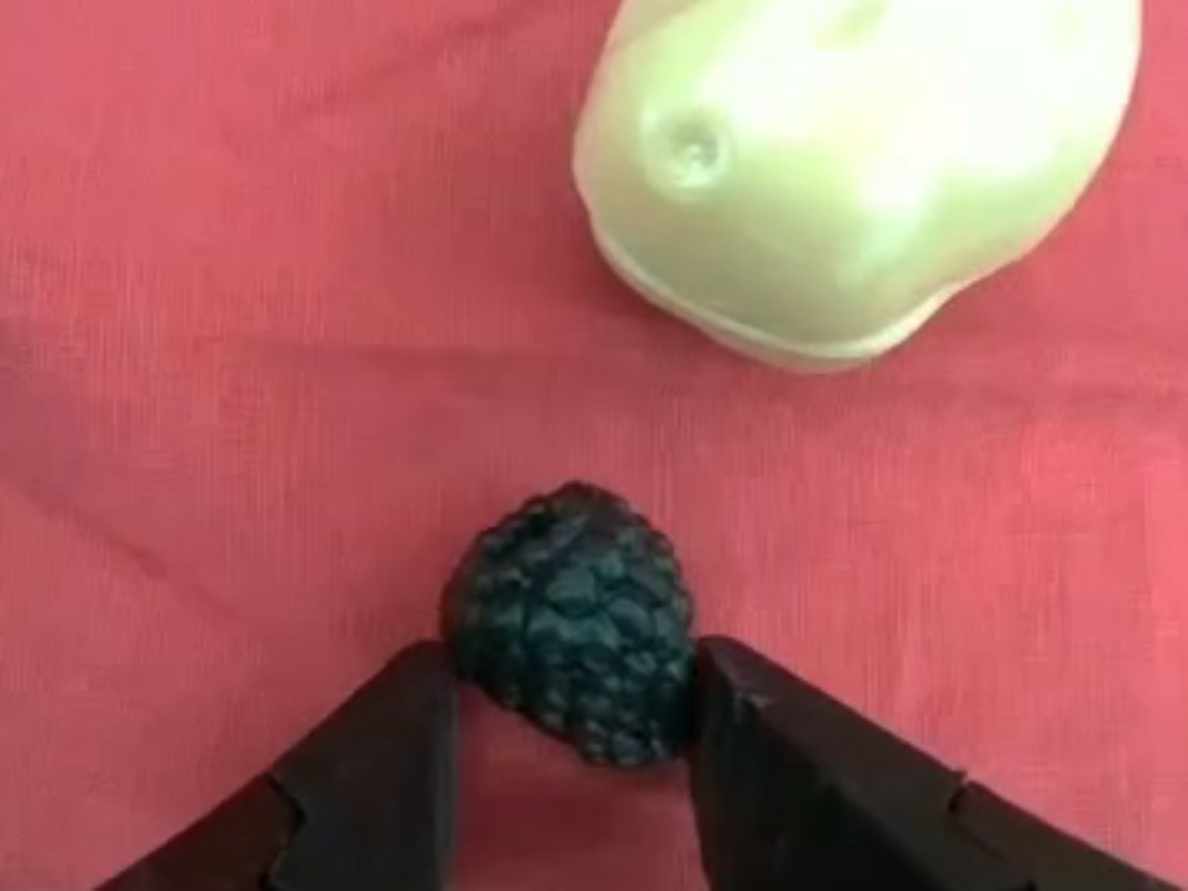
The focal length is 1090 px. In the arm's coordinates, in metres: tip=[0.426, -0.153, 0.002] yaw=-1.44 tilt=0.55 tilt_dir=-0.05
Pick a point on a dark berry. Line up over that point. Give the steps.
Dark berry: at (568, 622)
Spot straight below the gripper: (543, 691)
Offset right in the picture ≈ 0.001 m
Offset up in the picture ≈ 0.006 m
Picture right, in the arm's axes = (cos(yaw), sin(yaw)) = (cos(-1.44), sin(-1.44)) = (0.130, -0.991)
Picture up, in the arm's axes = (-sin(yaw), cos(yaw)) = (0.991, 0.130)
Move = offset right × picture right + offset up × picture up = 0.001 × (0.130, -0.991) + 0.006 × (0.991, 0.130) = (0.006, 0.000) m
Goal = tip + move = (0.426, -0.153) + (0.006, 0.000) = (0.432, -0.153) m
Distance to move = √(0.006² + 0.000²) = 0.006 m
Lined up before moving (within 0.02 m)? 0.006 < 0.02, so yes
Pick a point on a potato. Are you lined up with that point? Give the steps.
Potato: at (859, 111)
Spot straight below the gripper: (543, 691)
Offset right in the picture ≈ 0.021 m
Offset up in the picture ≈ 0.048 m
Picture right, in the arm's axes = (cos(yaw), sin(yaw)) = (cos(-1.44), sin(-1.44)) = (0.130, -0.991)
Picture up, in the arm's axes = (-sin(yaw), cos(yaw)) = (0.991, 0.130)
Move = offset right × picture right + offset up × picture up = 0.021 × (0.130, -0.991) + 0.048 × (0.991, 0.130) = (0.050, -0.015) m
Goal = tip + move = (0.426, -0.153) + (0.050, -0.015) = (0.476, -0.168) m
Distance to move = √(0.050² + (-0.015)²) = 0.052 m
Lined up (within 0.02 m)? 0.052 ≥ 0.02, so no
